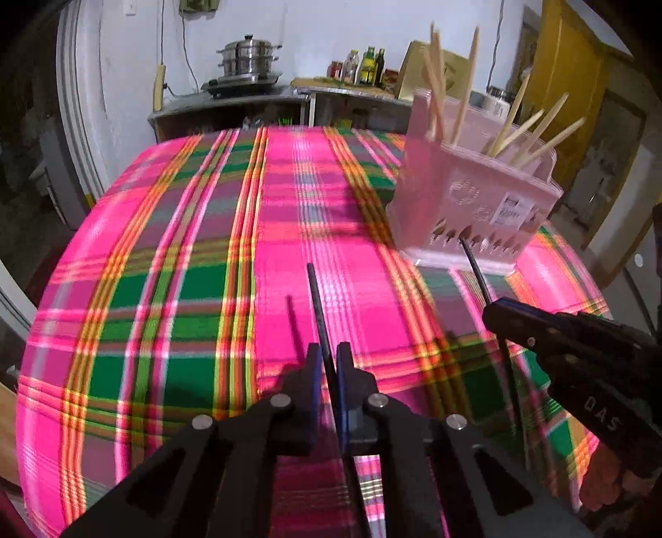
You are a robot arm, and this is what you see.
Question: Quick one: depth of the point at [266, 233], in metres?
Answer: approximately 0.226 metres

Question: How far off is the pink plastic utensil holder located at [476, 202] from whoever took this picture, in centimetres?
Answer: approximately 17.0 centimetres

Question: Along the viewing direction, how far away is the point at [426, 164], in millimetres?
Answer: approximately 165 millimetres

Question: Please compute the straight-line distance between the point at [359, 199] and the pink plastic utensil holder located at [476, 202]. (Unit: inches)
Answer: approximately 5.5 inches

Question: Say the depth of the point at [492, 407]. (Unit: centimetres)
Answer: approximately 13.8 centimetres

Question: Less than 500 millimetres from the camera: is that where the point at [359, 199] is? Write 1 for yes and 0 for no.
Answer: 1

